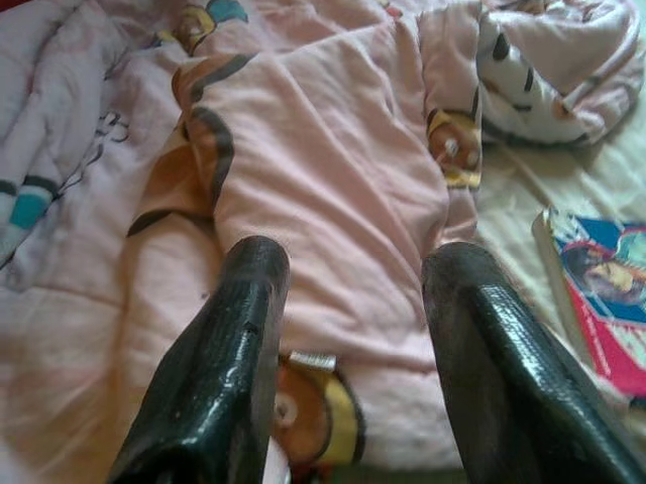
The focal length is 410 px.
Input: Which sits closer to the camera, pixel [530, 220] or pixel [295, 156], in this frame?
Output: pixel [295, 156]
Input: Does pixel [61, 223] appear closer to the camera than pixel [538, 98] in this picture?
Output: yes
Input: Camera distance of pixel [28, 144]? A rough figure will do.
Output: 11 inches
Input: Distance, pixel [530, 220] to pixel [538, 98]? A rough figure will do.
Output: 5 inches
